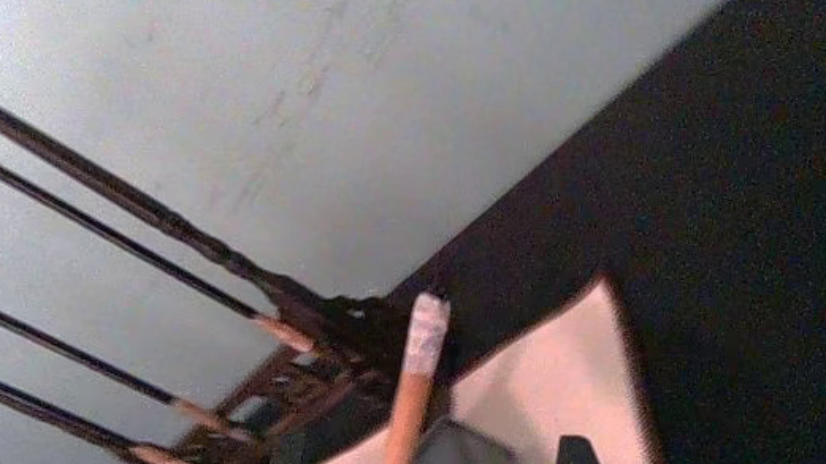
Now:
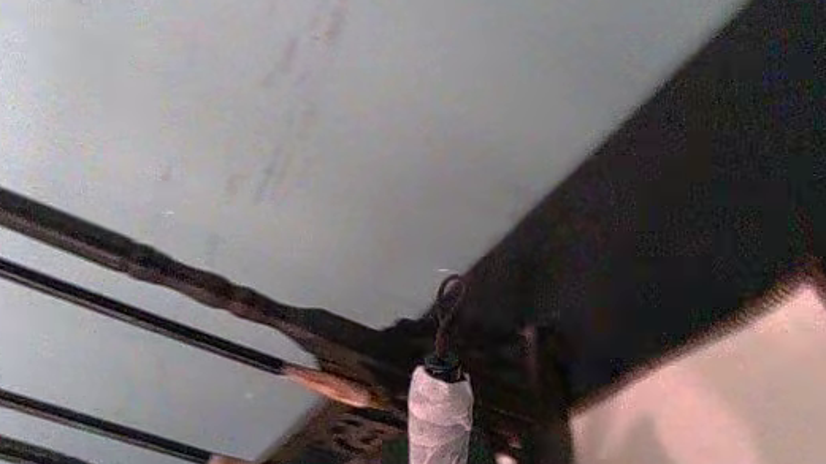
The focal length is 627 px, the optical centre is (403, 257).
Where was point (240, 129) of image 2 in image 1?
[230, 154]
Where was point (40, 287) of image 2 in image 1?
[96, 230]
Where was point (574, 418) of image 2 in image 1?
[456, 383]
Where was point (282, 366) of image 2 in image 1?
[254, 314]
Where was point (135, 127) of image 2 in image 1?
[146, 142]
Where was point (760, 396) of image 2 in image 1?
[566, 352]
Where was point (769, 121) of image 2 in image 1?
[598, 188]
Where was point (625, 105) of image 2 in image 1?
[517, 173]
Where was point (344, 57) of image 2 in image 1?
[319, 111]
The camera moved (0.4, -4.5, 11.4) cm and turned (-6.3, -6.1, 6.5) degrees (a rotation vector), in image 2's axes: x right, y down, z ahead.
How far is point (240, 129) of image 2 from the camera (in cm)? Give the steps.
In image 1: (230, 154)
Lens distortion: small
Corrected for the turn = (230, 154) rotated by (6.3, 6.1, -6.5) degrees = (283, 102)
Disparity in x = 283 − 240 = 43 px
Pixels from centre = 283 − 403 = -120 px
Depth = (focal length × move right − pixels from centre × move ahead) ÷ disparity = (627 × 0.4 − (-120) × 11.4) ÷ 43 = (250.8 − (-1368)) ÷ 43 = 1618.8 ÷ 43 = 37.6 cm
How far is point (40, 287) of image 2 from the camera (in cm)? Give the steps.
In image 1: (96, 230)
Lens distortion: small
Corrected for the turn = (96, 230) rotated by (6.3, 6.1, -6.5) degrees = (168, 193)
Disparity in x = 168 − 40 = 128 px
Pixels from centre = 168 − 403 = -235 px
Depth = (focal length × move right − pixels from centre × move ahead) ÷ disparity = (627 × 0.4 − (-235) × 11.4) ÷ 128 = (250.8 − (-2679)) ÷ 128 = 2929.8 ÷ 128 = 22.9 cm
